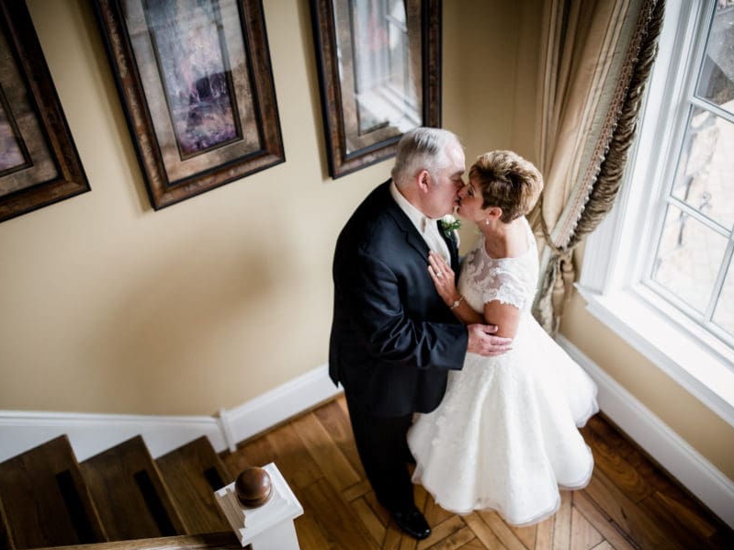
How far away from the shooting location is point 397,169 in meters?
2.13

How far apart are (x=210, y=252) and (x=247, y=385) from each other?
764 mm

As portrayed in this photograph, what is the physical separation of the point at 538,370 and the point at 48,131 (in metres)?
1.76

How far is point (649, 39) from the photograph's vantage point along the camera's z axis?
217cm

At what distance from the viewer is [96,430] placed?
282 centimetres

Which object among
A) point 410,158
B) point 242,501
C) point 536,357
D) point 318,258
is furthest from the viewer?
point 318,258

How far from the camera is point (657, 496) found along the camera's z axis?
289 cm

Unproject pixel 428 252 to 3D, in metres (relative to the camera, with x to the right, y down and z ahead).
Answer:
(0.20, -0.07, 2.26)

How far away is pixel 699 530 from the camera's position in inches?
109

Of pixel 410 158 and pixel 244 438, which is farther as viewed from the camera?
pixel 244 438

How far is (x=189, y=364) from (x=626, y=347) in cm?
181

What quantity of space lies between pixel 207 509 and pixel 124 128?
156cm

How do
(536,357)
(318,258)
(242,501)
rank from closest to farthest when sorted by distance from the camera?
1. (242,501)
2. (536,357)
3. (318,258)

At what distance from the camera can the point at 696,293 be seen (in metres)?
2.71

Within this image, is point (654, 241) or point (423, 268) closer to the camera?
point (423, 268)

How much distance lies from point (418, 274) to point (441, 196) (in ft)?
0.87

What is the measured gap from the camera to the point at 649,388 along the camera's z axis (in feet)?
9.50

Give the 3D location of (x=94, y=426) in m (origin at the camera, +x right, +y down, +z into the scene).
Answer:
(-1.10, 0.61, 2.80)

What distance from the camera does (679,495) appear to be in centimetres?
289

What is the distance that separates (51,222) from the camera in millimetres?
2245

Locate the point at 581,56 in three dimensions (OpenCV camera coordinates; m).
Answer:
(0.71, -0.72, 2.32)

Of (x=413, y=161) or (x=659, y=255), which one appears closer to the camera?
(x=413, y=161)

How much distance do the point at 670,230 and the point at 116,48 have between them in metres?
2.07
